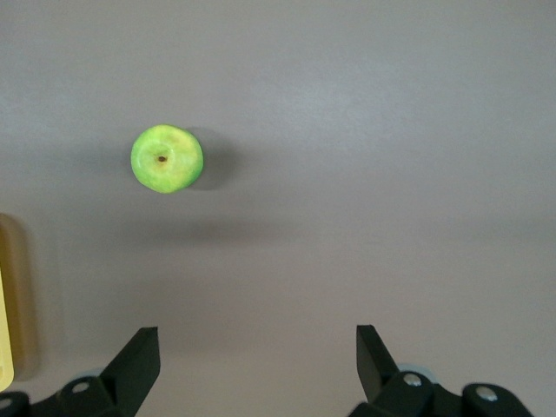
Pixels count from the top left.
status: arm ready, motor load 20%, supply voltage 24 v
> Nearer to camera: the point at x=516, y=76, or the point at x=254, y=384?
point at x=516, y=76
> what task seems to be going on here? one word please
picking
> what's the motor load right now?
the motor load is 20%.
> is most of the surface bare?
yes, most of the surface is empty.
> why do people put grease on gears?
grease cuts down friction and wear so the gears run smoothly and last longer.
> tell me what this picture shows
a green apple sits on a plain grey surface, with black gripper parts along the bottom and a bit of something yellow at the left edge.
